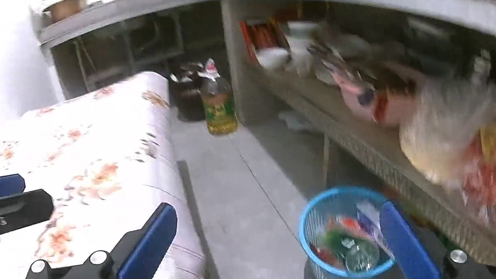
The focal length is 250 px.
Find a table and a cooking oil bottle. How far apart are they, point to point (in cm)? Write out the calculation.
Table: at (95, 151), depth ≈ 36.4 cm
Cooking oil bottle: at (218, 106), depth ≈ 120.5 cm
Offset across the image ≈ 17.2 cm
Depth offset = 120.5 - 36.4 = 84.1 cm
Distance = √(offset across the image² + depth offset²) = √(17.2² + 84.1²) = 85.8 cm
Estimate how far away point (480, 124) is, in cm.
31.4
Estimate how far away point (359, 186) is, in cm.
91.5
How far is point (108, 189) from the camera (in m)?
0.28
